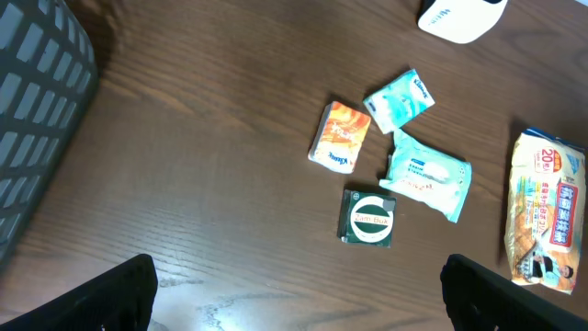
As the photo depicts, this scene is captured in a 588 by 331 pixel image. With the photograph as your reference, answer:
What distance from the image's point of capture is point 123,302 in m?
0.08

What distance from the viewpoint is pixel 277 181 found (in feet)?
1.18

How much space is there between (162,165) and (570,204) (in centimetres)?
53.2

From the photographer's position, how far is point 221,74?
1.147 feet

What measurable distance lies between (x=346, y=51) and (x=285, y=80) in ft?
0.30

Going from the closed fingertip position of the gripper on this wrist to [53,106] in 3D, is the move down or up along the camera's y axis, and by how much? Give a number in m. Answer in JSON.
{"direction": "up", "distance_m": 0.084}

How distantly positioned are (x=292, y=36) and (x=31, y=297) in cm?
40.3

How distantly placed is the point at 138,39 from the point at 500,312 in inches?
15.25

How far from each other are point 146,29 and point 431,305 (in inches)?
19.59

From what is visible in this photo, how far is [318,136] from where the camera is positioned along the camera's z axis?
35.5 cm

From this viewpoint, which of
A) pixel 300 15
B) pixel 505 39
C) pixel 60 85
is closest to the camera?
pixel 60 85

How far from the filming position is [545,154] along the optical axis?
16.16 inches

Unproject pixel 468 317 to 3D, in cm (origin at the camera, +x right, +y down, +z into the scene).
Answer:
(4.6, 4.0, 7.9)

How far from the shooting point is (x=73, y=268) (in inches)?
12.24

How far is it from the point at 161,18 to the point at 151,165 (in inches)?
6.60

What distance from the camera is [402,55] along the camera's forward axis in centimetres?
40.3

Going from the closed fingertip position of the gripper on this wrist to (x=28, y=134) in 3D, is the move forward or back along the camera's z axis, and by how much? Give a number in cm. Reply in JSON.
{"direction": "forward", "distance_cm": 13.4}

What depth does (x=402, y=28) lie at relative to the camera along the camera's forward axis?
0.40 metres

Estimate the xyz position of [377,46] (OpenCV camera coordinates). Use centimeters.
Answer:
(10.7, -15.9, 39.5)

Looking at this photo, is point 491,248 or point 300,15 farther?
point 491,248

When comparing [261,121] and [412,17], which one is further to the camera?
[412,17]

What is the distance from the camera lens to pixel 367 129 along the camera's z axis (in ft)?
1.27

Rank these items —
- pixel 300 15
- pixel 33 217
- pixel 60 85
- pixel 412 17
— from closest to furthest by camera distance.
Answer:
pixel 60 85 → pixel 33 217 → pixel 300 15 → pixel 412 17

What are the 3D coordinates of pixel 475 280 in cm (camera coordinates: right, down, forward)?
(4.6, 3.0, 7.7)

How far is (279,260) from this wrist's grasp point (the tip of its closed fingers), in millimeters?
277

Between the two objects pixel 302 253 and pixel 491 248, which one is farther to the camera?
pixel 491 248

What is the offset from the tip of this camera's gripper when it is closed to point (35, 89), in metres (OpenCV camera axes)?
(-0.187, -0.089, 0.117)
